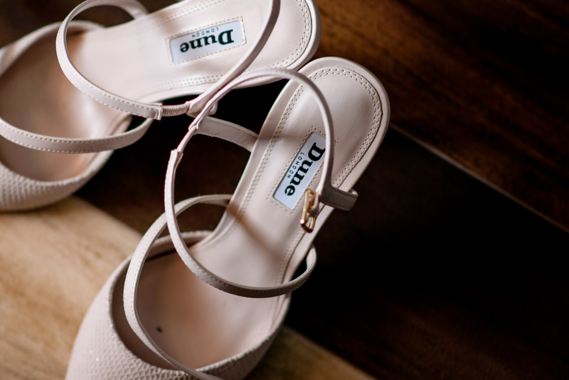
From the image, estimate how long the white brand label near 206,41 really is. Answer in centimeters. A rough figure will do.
About 4 cm.
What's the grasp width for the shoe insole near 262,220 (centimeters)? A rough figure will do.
About 7 cm.
